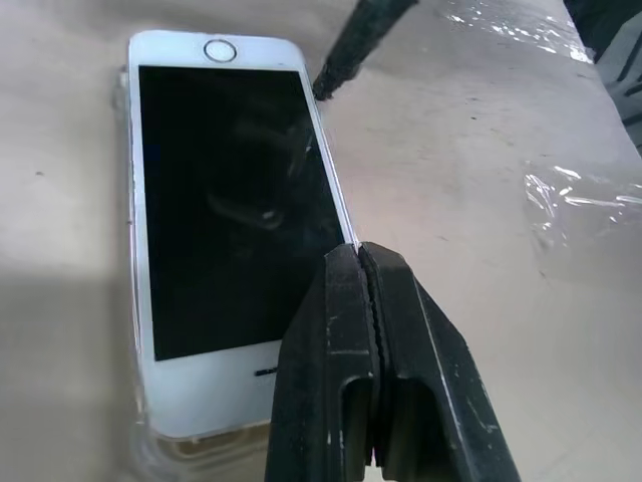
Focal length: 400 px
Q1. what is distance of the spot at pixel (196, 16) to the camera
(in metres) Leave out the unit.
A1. 0.159

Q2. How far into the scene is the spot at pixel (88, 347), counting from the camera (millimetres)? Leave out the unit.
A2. 90

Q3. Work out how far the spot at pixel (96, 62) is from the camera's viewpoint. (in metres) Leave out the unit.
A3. 0.137

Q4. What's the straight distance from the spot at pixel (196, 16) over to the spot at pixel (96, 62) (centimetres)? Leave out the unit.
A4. 4.6

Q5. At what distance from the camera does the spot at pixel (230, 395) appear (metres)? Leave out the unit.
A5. 0.083

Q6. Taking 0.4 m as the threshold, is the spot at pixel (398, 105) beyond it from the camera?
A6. No

